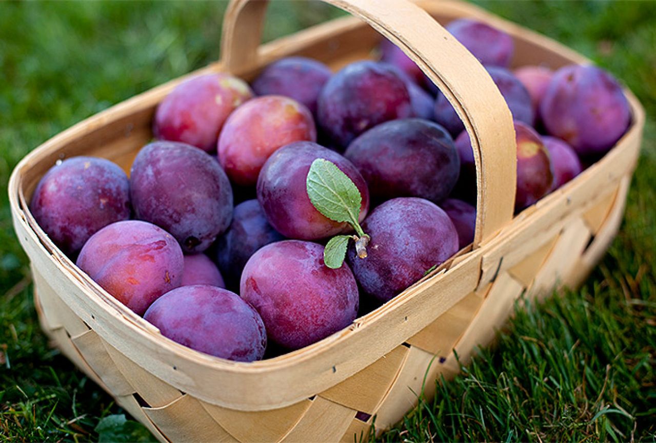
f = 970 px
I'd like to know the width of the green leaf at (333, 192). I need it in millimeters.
19mm
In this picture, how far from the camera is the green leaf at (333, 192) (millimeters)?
417mm
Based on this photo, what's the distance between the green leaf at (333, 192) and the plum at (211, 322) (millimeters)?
77mm
